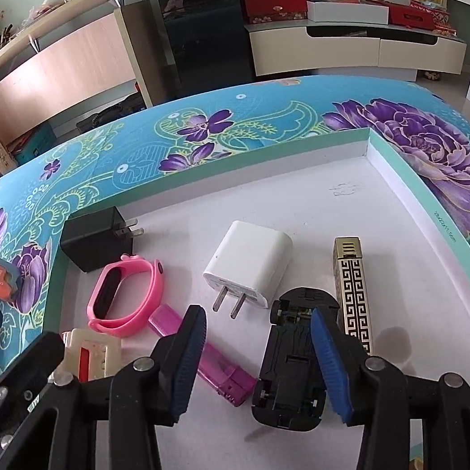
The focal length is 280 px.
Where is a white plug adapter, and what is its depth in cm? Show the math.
Location: (248, 264)
Endpoints: (212, 257), (277, 283)
Apparent span = √((277 − 212)² + (283 − 257)²) = 70 px
Physical span ≈ 4.2 cm
Distance = focal length × physical span / apparent span = 280 × 4.2 / 70 = 16.8 cm
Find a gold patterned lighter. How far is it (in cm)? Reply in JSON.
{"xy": [348, 270], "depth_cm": 15.2}
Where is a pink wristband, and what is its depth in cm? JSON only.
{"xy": [116, 272], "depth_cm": 18.6}
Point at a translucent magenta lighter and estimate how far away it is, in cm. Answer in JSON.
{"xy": [229, 379], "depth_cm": 13.6}
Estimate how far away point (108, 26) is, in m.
0.855
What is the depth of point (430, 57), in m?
1.057
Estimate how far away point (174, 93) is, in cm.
126.7
